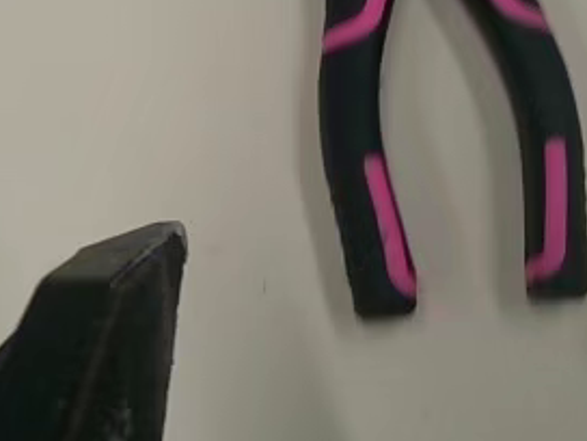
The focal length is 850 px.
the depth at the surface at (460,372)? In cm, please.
18 cm
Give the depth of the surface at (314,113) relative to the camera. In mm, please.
192 mm
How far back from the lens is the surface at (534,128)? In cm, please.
17 cm
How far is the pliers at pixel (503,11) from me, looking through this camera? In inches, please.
7 in
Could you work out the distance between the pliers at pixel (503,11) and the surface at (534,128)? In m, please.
0.03 m
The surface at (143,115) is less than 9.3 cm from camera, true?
No
